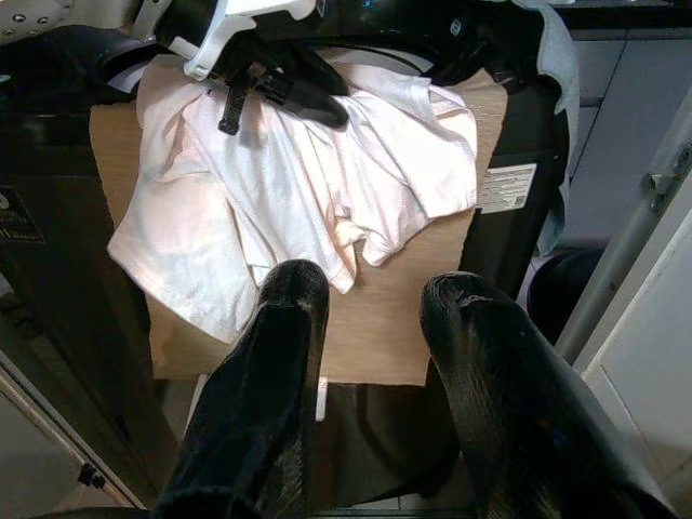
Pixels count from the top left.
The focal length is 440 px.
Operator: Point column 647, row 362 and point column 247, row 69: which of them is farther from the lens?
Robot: Point column 647, row 362.
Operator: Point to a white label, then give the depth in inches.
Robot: column 506, row 187, 15in
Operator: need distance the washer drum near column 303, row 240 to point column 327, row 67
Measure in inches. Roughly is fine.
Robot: I'd need a view that shows the washer drum, and this one doesn't.
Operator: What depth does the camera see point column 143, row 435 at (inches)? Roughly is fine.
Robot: 28in from the camera.
